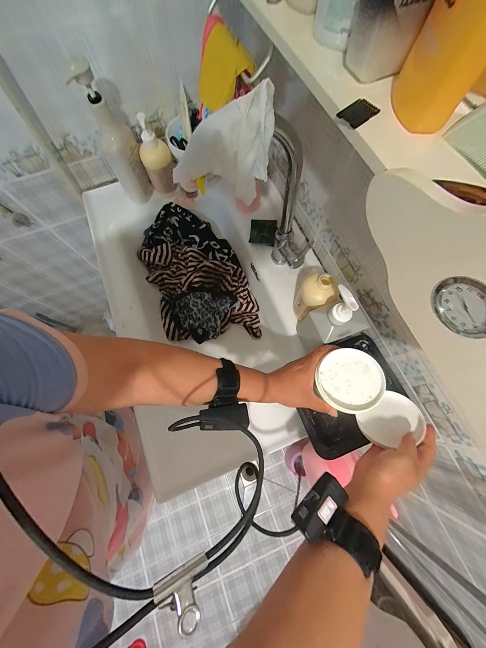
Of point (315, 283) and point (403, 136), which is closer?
point (403, 136)

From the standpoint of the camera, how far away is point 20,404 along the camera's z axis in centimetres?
19.1

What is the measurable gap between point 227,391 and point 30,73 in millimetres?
709

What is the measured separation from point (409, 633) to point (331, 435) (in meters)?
0.762

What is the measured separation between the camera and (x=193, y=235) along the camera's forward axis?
2.373 feet

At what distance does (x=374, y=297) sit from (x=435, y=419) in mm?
221

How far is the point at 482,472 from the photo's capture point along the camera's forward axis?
333mm

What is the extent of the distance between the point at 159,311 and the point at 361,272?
48.3 centimetres

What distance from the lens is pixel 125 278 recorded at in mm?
650

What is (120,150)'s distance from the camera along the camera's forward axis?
0.545 meters

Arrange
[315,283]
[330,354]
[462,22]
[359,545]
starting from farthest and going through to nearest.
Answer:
[315,283], [330,354], [359,545], [462,22]

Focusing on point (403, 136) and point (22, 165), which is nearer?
point (403, 136)

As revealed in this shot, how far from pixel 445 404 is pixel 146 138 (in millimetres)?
781

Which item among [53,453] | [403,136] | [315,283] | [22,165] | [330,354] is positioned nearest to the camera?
[403,136]

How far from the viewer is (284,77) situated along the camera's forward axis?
0.413 meters

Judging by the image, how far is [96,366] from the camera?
256 millimetres

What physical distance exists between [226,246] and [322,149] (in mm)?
407

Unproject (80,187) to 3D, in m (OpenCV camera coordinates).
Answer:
(-0.468, -0.394, 0.668)

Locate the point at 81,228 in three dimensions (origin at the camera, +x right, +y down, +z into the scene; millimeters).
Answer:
(-544, -319, 778)

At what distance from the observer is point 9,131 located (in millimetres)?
510

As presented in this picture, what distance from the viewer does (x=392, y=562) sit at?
2.405 ft

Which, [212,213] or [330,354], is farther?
[212,213]

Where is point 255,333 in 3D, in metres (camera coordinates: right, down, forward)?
(0.035, 0.026, 0.649)
